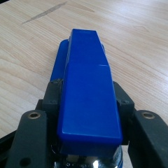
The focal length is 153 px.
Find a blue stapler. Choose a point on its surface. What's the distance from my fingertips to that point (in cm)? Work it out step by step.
Where the fingertips would meet: pixel (81, 92), depth ≈ 11.2 cm
Blue stapler: pixel (86, 91), depth ≈ 7.8 cm
Forward = object depth − fingertip depth = 7.8 − 11.2 = -3.4 cm
Right of the fingertips ≈ 0.0 cm
Down from the fingertips ≈ -0.3 cm
Distance = √(forward² + right² + down²) = √((-3.4)² + 0.0² + (-0.3)²) = 3.4 cm
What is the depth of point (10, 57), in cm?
16.4
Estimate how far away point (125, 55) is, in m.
0.171
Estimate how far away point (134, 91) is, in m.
0.140
